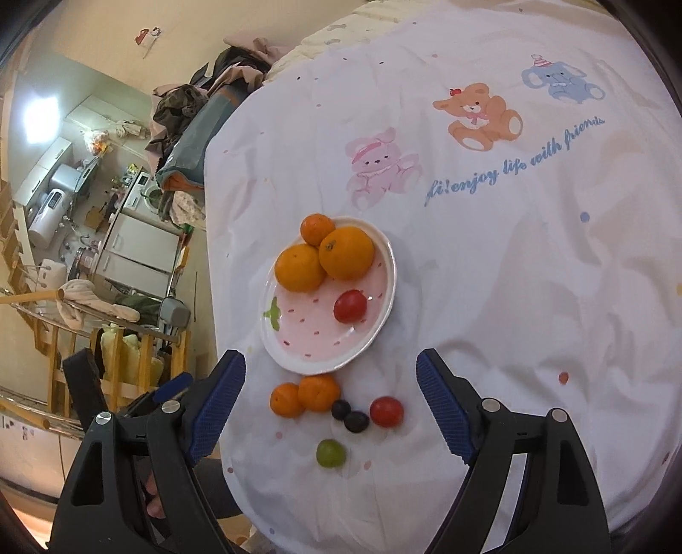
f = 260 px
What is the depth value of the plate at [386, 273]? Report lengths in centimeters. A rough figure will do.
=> 27 centimeters
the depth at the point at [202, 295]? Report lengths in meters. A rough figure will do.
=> 1.71 meters
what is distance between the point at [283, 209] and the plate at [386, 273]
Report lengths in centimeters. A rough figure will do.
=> 24 centimeters
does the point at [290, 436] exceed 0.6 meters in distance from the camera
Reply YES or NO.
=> NO
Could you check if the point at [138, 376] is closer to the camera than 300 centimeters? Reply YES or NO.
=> YES
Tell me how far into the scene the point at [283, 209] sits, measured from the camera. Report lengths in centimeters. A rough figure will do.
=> 43 centimeters
